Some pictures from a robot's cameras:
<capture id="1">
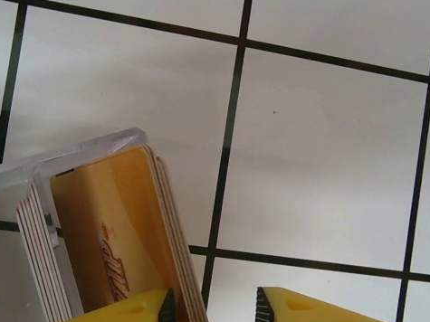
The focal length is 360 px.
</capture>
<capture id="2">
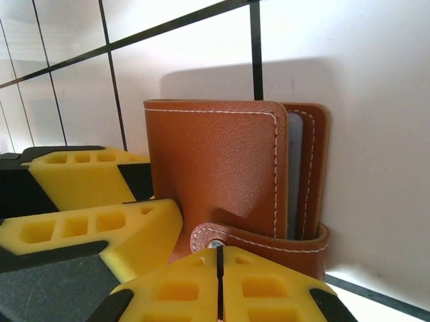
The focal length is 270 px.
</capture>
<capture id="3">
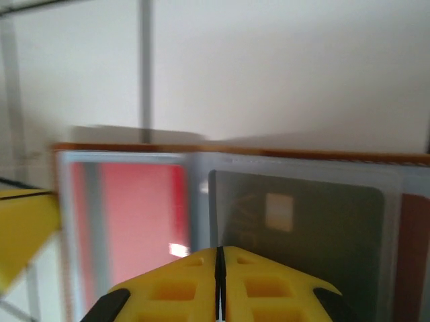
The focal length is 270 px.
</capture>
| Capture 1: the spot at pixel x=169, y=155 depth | 16.5 cm |
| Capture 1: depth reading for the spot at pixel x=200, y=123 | 16.7 cm |
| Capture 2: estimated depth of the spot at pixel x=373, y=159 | 7.7 cm |
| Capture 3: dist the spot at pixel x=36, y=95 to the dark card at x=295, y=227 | 15.1 cm |
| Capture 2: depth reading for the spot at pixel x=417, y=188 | 7.2 cm |
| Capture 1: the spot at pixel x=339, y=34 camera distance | 17.9 cm |
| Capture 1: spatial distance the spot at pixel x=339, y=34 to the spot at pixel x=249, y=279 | 12.7 cm |
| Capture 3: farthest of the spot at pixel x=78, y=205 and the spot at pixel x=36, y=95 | The spot at pixel x=36, y=95 |
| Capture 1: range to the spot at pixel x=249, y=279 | 16.8 cm |
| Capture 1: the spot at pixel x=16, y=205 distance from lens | 15.3 cm |
